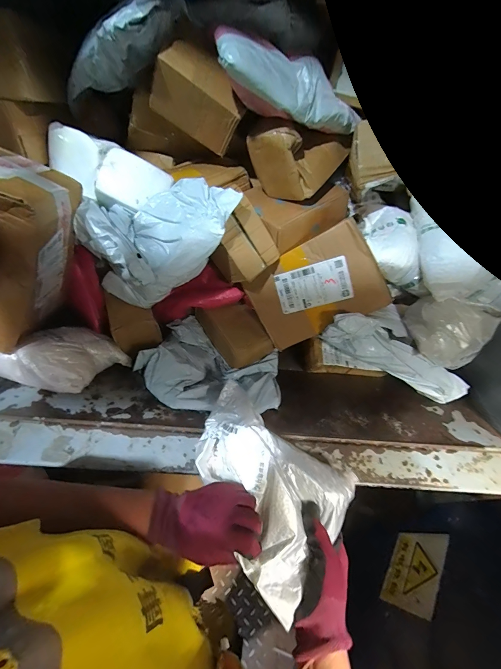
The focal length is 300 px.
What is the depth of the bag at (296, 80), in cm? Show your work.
Endpoints: (215, 30), (353, 132)
Real size ~ 26.4 cm
Size in pixels = sqrt((353 - 215)**2 + (132 - 30)**2) = 172 px
Depth = focal length * real size / size in pixels = 300 * 26.4 / 172 = 46.0 cm
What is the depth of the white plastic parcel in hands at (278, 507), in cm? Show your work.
Endpoints: (228, 381), (288, 630)
Real size ~ 34.2 cm
Size in pixels = sqrt((288 - 228)**2 + (630 - 381)**2) = 256 px
Depth = focal length * real size / size in pixels = 300 * 34.2 / 256 = 40.1 cm
